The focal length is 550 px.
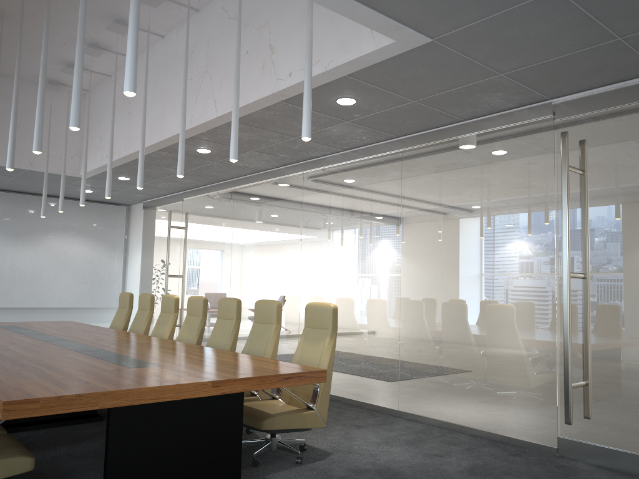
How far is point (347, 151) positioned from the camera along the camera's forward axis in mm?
7830

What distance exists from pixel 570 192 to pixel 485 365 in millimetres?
2006

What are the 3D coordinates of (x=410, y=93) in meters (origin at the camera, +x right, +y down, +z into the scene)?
(0.90, -1.46, 5.51)

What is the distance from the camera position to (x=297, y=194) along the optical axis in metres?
8.67

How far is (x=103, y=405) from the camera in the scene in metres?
3.28

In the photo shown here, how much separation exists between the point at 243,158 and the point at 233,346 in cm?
325

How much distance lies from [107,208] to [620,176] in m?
11.4

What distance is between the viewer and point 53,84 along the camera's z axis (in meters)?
9.50

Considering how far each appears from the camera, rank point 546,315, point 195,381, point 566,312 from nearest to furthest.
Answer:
1. point 195,381
2. point 566,312
3. point 546,315

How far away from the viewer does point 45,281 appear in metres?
12.4

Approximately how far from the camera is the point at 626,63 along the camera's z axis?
4683 millimetres

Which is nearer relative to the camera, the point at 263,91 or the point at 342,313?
the point at 263,91

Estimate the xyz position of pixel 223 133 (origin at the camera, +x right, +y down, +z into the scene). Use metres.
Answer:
(-1.24, -1.36, 7.14)

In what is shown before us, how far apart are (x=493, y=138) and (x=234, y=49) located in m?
3.05

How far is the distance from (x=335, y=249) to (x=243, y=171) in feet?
8.31

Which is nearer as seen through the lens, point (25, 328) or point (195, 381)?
point (195, 381)

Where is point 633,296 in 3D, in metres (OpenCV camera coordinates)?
(2.79, 0.51, 4.93)

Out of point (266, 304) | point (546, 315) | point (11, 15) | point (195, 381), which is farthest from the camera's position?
point (11, 15)

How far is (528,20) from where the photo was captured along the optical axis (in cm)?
398

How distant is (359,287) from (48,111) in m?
6.50

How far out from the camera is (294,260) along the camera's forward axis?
8594 mm

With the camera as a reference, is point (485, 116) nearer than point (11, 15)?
Yes

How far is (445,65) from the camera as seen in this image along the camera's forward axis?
15.8ft
